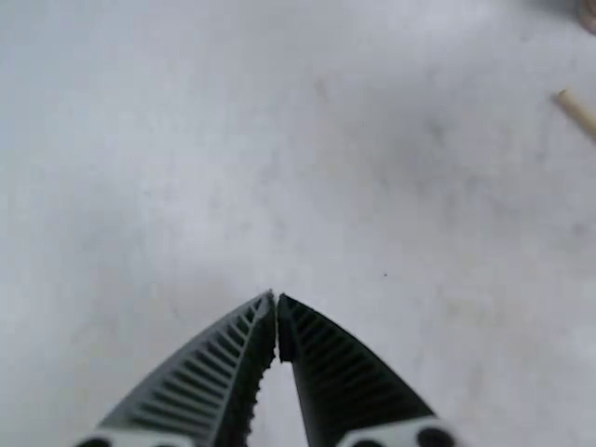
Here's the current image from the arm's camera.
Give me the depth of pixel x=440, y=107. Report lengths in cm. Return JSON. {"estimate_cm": 19}
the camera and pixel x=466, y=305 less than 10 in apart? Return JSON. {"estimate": true}
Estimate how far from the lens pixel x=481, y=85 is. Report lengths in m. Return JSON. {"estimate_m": 0.19}
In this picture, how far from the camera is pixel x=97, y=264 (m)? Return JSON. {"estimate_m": 0.19}
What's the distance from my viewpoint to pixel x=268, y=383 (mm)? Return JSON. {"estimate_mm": 167}
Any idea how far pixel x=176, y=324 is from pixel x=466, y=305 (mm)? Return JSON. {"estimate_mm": 119}
